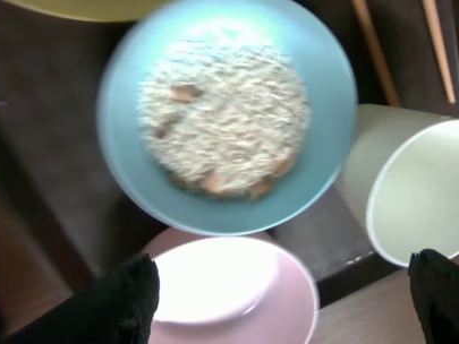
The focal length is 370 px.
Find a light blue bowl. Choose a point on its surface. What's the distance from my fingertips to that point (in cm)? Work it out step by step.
Where the fingertips would meet: at (277, 271), depth ~ 9.5 cm
Light blue bowl: at (251, 6), depth ~ 17.0 cm
Forward = object depth - fingertip depth = 17.0 - 9.5 = 7.5 cm
Right of the fingertips ~ -1.3 cm
Down from the fingertips ~ -9.6 cm
Distance = sqrt(forward**2 + right**2 + down**2) = sqrt(7.5**2 + (-1.3)**2 + (-9.6)**2) = 12.3 cm
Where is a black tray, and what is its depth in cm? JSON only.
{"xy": [11, 60], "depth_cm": 17.9}
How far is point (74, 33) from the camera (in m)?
0.183
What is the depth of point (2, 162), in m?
0.191
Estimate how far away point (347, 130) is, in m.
0.190
